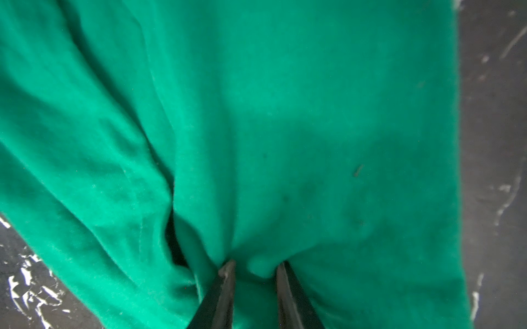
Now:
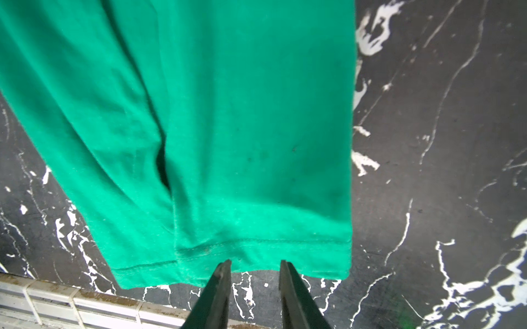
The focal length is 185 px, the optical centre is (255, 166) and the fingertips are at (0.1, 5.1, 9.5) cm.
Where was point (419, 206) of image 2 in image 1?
[495, 284]
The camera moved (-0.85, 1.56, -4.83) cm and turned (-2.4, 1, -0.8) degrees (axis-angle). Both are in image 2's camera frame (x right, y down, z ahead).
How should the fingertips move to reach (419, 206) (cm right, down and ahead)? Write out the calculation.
In image 1: (495, 284)
Lens distortion: small
Without the rotation = (495, 284) rotated by (2.4, -1, 0.8) degrees = (479, 274)
Disparity in y = 274 − 206 = 68 px
Pixels from centre = 274 − 166 = 108 px
Depth = (focal length × move down − pixels from centre × move ahead) ÷ disparity = (185 × 1.56 − 108 × (-4.83)) ÷ 68 = (288.6 − (-521.64)) ÷ 68 = 810.24 ÷ 68 = 11.9 cm
Right of the camera ≈ 10.6 cm
Down from the camera ≈ 2.4 cm
From the fingertips = (right, down, depth) − fingertips = (10.6, 2.4, 11.9) − (0.1, 5.1, 9.5) = (10.5, -2.7, 2.4) cm
If I closed now, would that point be between the fingertips? no
